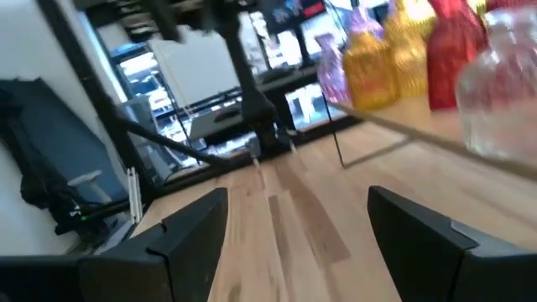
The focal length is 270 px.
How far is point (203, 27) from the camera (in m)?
0.352
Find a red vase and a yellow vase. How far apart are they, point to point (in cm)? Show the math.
Red vase: at (457, 39), depth: about 24.2 cm
Yellow vase: at (367, 66), depth: about 33.1 cm
Difference in the image plane: about 5.1 cm
Depth difference = 33.1 - 24.2 = 8.9 cm
Total distance = sqrt(difference in the image plane^2 + depth difference^2) = sqrt(5.1^2 + 8.9^2) = 10.3 cm
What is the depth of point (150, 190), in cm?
75.8
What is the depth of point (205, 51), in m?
3.130
